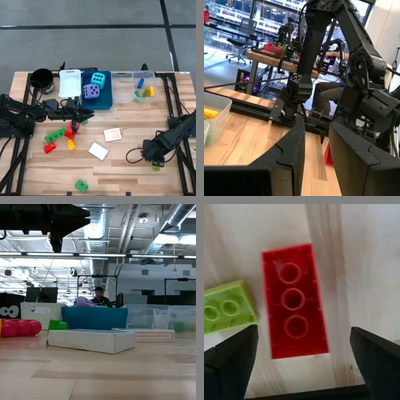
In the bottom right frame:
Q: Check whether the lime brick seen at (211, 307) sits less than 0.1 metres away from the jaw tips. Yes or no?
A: yes
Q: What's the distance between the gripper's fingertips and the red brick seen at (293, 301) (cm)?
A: Looks like 2.1 centimetres.
